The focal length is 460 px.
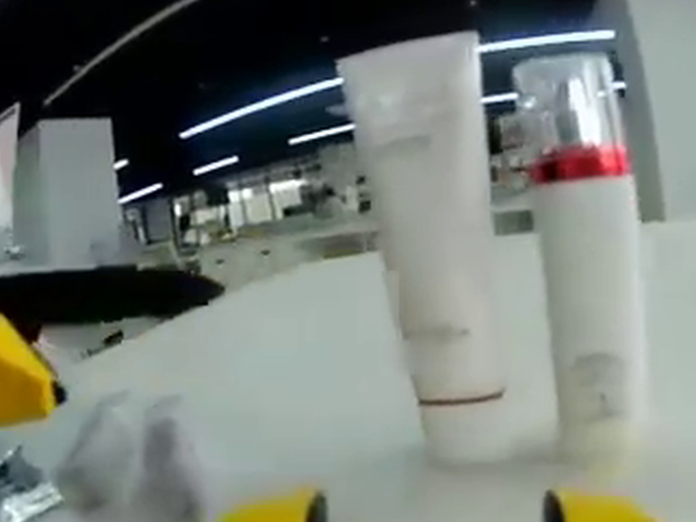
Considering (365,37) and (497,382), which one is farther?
(365,37)

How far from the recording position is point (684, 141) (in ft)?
6.59

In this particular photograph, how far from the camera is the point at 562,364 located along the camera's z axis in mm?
157

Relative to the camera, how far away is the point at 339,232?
301.5 centimetres

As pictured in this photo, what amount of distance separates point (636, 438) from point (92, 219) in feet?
16.36

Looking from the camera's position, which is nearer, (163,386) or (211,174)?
(163,386)

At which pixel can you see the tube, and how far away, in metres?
(439,241), 0.176 metres

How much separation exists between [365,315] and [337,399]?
0.22 metres

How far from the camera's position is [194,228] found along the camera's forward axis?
5011 millimetres

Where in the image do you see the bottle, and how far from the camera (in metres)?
(586, 284), 0.146 metres

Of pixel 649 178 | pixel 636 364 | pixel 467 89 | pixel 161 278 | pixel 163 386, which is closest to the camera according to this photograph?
pixel 636 364

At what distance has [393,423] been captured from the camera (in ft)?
0.80

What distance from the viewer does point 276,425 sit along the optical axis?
0.27 metres

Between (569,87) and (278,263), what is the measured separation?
9.279 feet

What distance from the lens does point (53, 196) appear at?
12.787 ft

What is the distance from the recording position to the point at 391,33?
4019 mm

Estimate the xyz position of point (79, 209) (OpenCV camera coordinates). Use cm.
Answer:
(-281.3, -58.1, 411.5)

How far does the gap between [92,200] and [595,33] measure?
537.8 centimetres

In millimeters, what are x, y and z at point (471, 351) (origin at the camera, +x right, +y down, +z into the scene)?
(50, 37, 178)
